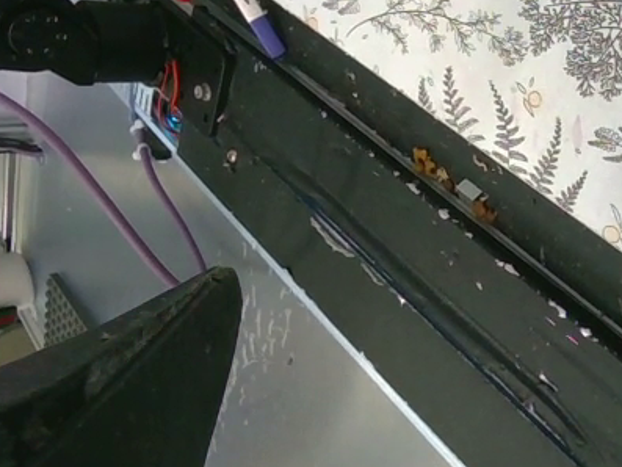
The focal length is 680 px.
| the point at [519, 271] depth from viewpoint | 331 mm |
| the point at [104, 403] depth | 96 mm |
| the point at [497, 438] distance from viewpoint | 354 mm |
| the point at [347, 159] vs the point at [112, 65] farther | the point at [112, 65] |
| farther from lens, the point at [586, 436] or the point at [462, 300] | the point at [462, 300] |
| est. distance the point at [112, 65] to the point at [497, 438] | 386 mm |
